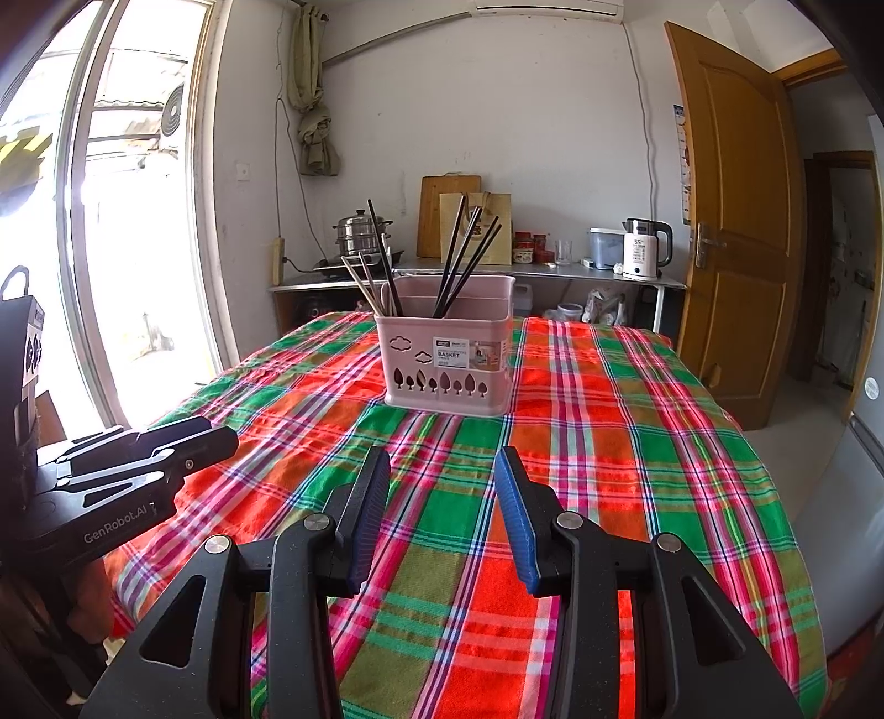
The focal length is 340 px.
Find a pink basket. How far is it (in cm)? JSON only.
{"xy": [449, 365], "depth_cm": 36.6}
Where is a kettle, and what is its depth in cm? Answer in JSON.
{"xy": [642, 260], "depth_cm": 107.7}
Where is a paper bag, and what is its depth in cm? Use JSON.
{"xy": [495, 206], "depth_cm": 131.7}
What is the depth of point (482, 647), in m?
0.15
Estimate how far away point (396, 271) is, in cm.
135.5
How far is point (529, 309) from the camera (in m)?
1.58
